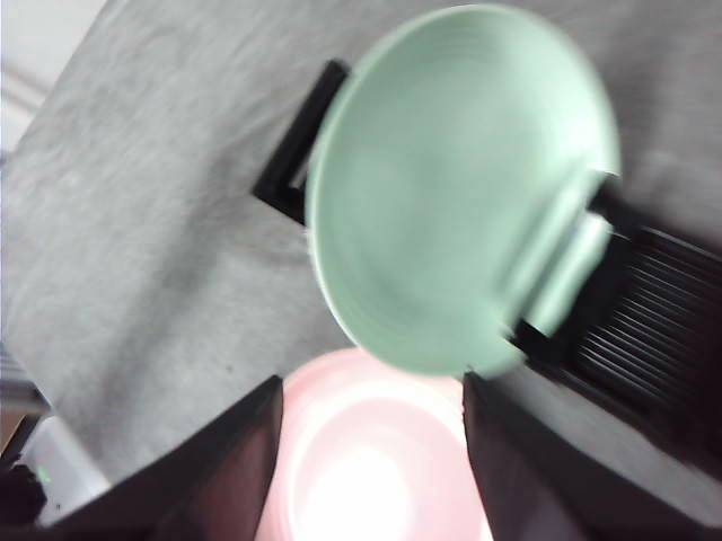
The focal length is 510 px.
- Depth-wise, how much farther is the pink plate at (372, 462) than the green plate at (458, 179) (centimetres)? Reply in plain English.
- It's 6.2 centimeters farther away.
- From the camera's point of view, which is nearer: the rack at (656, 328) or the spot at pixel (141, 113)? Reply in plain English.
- The rack at (656, 328) is the nearer one.
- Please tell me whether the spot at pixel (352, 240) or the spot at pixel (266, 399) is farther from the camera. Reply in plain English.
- That's the spot at pixel (352, 240).
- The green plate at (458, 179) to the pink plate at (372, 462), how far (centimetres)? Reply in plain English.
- Estimated: 20.1 centimeters.
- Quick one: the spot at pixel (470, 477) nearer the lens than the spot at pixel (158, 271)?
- yep
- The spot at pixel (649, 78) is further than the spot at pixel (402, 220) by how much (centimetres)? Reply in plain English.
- Something like 7.0 centimeters.
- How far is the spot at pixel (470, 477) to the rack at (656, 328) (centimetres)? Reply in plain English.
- Roughly 14.3 centimeters.
